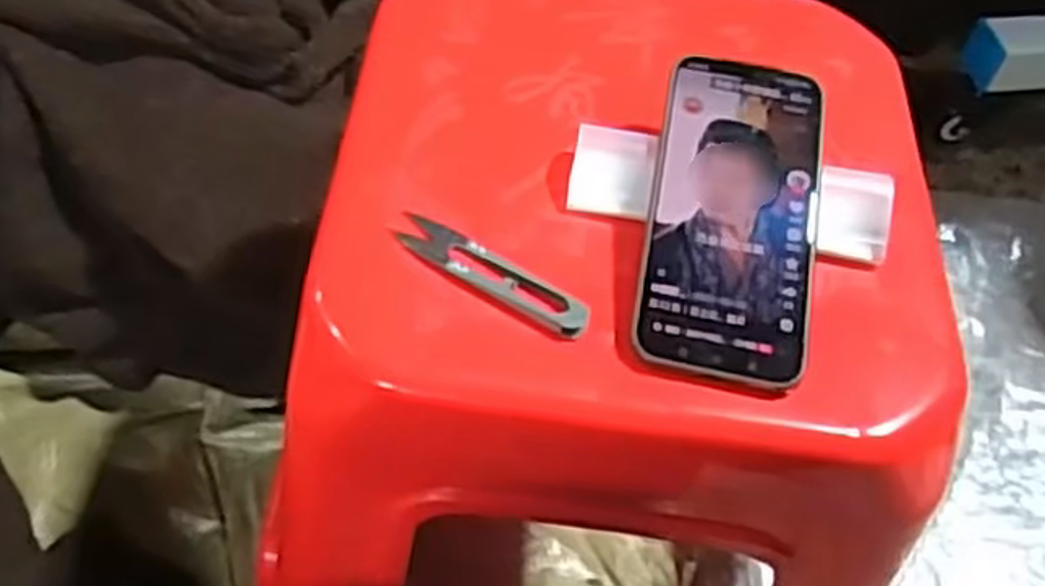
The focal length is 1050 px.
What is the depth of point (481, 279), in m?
0.481
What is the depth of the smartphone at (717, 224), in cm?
48.8
